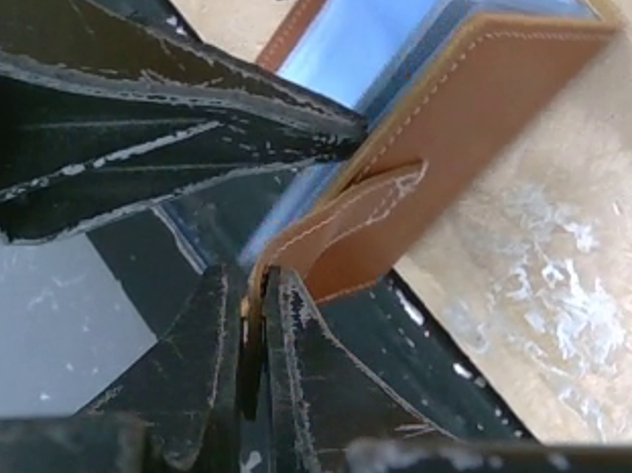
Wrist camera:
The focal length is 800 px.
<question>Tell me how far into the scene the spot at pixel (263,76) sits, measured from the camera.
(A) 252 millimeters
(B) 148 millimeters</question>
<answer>B</answer>
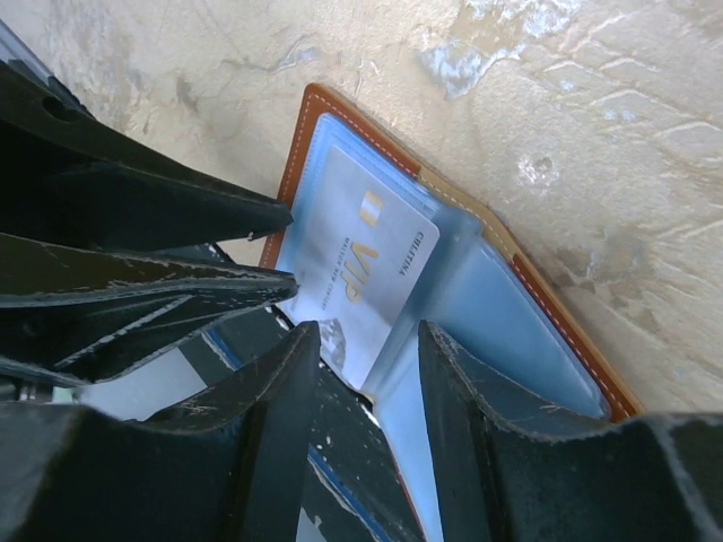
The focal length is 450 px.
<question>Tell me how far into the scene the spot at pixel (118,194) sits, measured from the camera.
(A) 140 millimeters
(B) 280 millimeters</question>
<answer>A</answer>
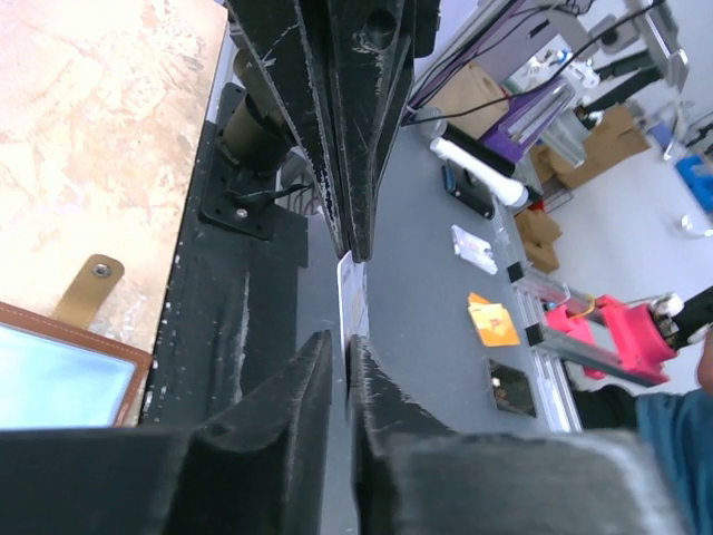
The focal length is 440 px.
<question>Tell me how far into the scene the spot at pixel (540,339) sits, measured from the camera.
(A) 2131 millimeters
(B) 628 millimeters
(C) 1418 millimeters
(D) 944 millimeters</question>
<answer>B</answer>
